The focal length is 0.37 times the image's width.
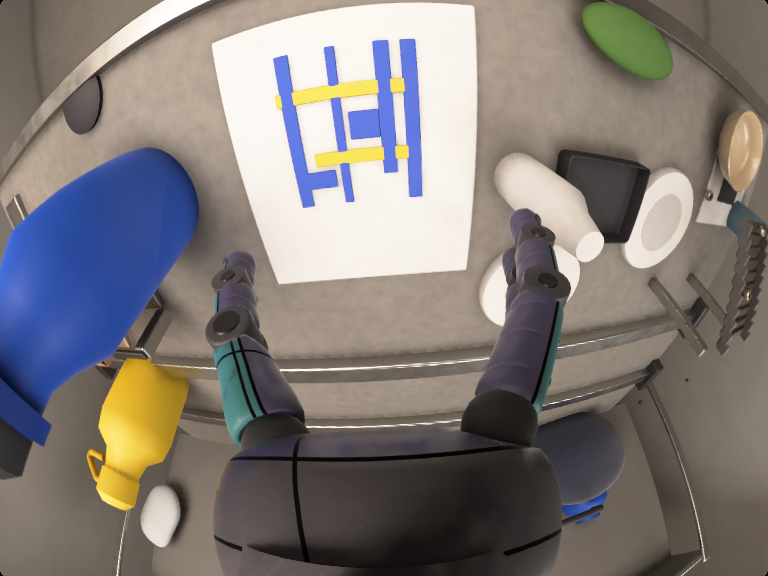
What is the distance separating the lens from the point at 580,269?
0.383 meters

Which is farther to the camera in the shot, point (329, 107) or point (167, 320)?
point (167, 320)

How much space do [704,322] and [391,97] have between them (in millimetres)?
1933

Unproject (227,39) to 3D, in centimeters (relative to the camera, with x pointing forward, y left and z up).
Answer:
(17.7, 15.4, 24.4)

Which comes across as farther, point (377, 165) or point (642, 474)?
point (642, 474)

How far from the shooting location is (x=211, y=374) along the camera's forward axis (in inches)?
20.05

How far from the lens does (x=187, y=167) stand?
268mm

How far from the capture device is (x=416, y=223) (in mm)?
328

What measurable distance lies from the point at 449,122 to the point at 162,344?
2.194 ft

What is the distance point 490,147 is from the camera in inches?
10.68

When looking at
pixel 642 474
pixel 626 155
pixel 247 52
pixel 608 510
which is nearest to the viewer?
pixel 247 52

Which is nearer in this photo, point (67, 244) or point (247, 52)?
point (67, 244)

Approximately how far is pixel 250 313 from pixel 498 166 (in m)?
0.303

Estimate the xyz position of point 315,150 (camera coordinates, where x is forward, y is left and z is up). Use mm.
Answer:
(268, 71, 142)

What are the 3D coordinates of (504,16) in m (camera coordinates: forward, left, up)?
(0.173, -0.118, 0.265)

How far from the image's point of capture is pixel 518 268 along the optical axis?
67mm

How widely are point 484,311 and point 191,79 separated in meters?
0.492

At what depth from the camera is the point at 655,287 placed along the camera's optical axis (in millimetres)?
385

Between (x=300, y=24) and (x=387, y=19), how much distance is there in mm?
80

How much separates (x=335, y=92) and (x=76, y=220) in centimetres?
25.8

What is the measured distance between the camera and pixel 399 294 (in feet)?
1.339

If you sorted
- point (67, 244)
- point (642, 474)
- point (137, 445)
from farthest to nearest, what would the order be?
point (642, 474), point (137, 445), point (67, 244)

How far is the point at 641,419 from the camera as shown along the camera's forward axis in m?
1.333
